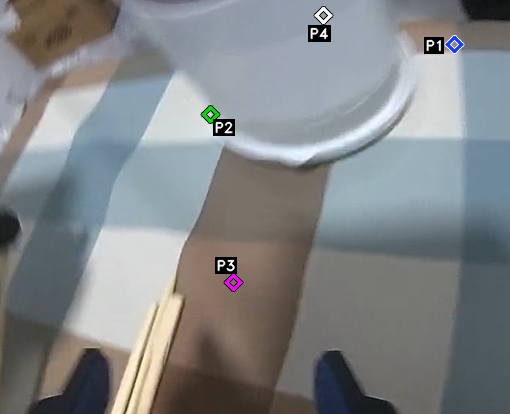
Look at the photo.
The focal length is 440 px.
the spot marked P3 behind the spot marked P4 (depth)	4.7 cm
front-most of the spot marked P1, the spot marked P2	the spot marked P1
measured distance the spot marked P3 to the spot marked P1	17.8 cm
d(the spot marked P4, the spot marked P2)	12.3 cm
